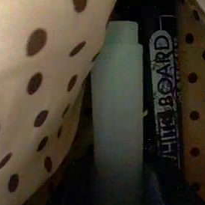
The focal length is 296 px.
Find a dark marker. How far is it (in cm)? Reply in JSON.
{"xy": [164, 92], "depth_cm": 10.3}
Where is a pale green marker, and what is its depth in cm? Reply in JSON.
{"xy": [120, 152], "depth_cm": 8.5}
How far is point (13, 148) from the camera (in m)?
0.06
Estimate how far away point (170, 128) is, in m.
0.10
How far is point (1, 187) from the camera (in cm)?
6.6
